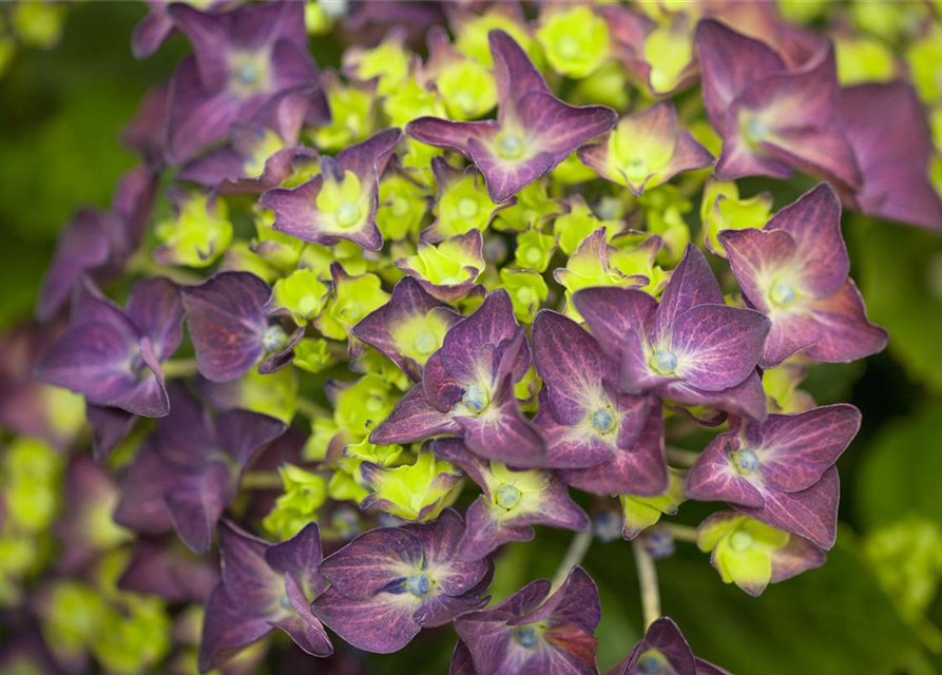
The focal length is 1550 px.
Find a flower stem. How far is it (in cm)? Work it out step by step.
Pixel: (647, 582)
Endpoints: (639, 537), (653, 622)
Size in pixels = sqrt((653 - 639)^2 + (622 - 537)^2) = 86 px
True size ≈ 1.2 cm
Distance = focal length * true size / size in pixels = 1550 * 1.2 / 86 = 21.6 cm
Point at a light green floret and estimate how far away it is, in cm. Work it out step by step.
Pixel: (195, 232)
Endpoints: (160, 261), (226, 205)
Size in pixels = sqrt((226 - 160)^2 + (261 - 205)^2) = 87 px
True size ≈ 1.2 cm
Distance = focal length * true size / size in pixels = 1550 * 1.2 / 87 = 21.4 cm
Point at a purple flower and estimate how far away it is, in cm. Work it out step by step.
Pixel: (516, 126)
Endpoints: (408, 134), (611, 109)
Size in pixels = sqrt((611 - 408)^2 + (134 - 109)^2) = 205 px
True size ≈ 2.7 cm
Distance = focal length * true size / size in pixels = 1550 * 2.7 / 205 = 20.4 cm
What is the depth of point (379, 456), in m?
0.198
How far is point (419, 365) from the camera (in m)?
0.199
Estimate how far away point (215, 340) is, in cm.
21.2
